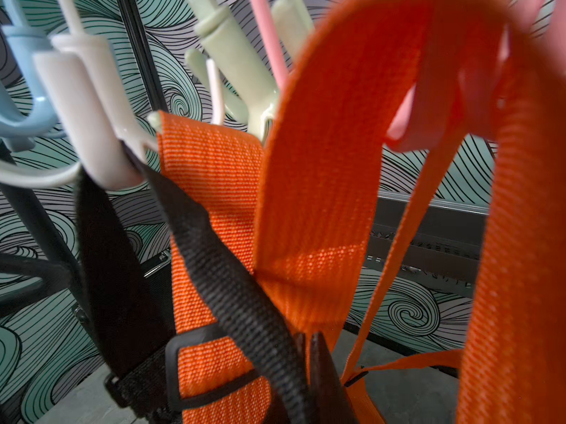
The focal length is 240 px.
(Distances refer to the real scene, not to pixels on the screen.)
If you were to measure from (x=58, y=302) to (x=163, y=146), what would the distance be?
30.37 inches

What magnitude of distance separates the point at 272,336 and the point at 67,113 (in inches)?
3.83

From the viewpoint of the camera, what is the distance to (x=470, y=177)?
38.3 centimetres

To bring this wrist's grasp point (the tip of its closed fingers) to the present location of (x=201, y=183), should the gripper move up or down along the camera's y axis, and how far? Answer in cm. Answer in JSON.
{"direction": "up", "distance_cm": 6.1}

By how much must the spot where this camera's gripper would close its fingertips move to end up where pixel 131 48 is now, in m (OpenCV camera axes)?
(-0.405, -0.452, 0.567)

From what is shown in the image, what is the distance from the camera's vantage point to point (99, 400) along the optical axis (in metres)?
0.592

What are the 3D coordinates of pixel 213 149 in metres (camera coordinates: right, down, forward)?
(-0.030, -0.026, 0.109)

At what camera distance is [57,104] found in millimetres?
87

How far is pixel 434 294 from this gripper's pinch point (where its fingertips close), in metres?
0.549

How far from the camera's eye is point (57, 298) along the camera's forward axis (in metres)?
0.639

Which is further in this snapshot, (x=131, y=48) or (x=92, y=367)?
(x=92, y=367)

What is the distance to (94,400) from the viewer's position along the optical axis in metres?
0.593

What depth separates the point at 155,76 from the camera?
0.700m

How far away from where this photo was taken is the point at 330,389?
62 millimetres

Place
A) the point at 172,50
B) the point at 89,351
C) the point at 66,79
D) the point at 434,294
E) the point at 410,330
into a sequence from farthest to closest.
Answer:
the point at 89,351 > the point at 172,50 > the point at 410,330 > the point at 434,294 > the point at 66,79

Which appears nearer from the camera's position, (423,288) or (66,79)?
(66,79)

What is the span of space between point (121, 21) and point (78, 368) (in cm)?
85.6

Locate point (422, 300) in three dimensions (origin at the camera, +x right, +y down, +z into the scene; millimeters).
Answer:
(329, 193, 533)

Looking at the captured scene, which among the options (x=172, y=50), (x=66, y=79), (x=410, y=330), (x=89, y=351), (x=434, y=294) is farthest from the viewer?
(x=89, y=351)

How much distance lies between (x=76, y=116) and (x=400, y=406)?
2.201 feet

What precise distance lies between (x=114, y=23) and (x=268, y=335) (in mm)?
834

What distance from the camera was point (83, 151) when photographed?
8.7 centimetres

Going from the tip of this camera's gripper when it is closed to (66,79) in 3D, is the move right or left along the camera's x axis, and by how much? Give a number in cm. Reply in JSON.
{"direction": "left", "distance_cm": 8.2}

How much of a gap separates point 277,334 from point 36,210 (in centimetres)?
38.9

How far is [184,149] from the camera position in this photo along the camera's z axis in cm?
10.5

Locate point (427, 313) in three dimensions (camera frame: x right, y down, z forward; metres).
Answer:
(0.345, 0.226, 0.541)

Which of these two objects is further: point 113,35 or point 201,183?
point 113,35
